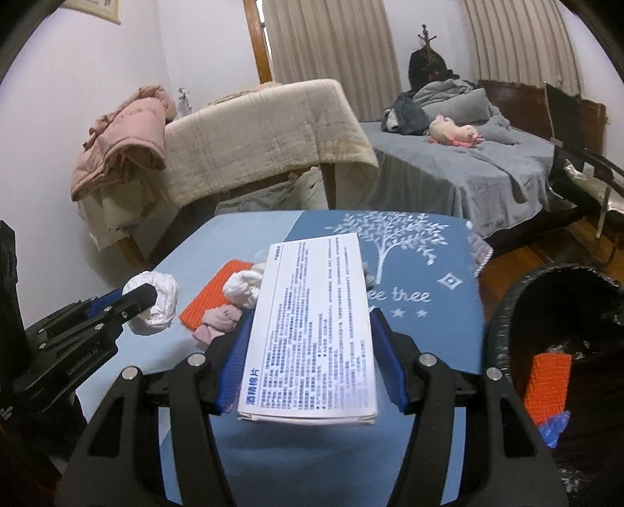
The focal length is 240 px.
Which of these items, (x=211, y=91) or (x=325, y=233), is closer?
(x=325, y=233)

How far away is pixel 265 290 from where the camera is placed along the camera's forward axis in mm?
120

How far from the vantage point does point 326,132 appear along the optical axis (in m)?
0.650

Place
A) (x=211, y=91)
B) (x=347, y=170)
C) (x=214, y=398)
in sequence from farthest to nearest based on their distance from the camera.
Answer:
(x=211, y=91), (x=347, y=170), (x=214, y=398)

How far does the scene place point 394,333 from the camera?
0.091 metres

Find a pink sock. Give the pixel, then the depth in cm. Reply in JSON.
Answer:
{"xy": [220, 318], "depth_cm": 24.6}

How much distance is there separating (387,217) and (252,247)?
9.94 inches

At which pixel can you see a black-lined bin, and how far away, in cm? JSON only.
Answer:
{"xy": [507, 304], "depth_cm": 20.0}

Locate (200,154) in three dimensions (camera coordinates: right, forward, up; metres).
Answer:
(-0.344, 0.625, 0.308)

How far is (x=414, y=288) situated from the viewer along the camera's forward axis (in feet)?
0.906

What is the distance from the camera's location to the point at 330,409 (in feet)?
0.242

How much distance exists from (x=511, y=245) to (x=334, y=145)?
1.024 meters

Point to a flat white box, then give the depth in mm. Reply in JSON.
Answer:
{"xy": [312, 332], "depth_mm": 99}

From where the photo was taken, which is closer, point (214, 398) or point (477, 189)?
point (214, 398)

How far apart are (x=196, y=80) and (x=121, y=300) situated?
277.5 cm

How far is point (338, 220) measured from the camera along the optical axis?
0.440 metres

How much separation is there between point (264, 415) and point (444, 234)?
0.369 m

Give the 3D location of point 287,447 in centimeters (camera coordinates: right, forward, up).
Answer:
(-2.2, 15.5, -16.4)

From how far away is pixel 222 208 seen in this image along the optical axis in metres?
2.032

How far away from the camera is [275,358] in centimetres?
9.2
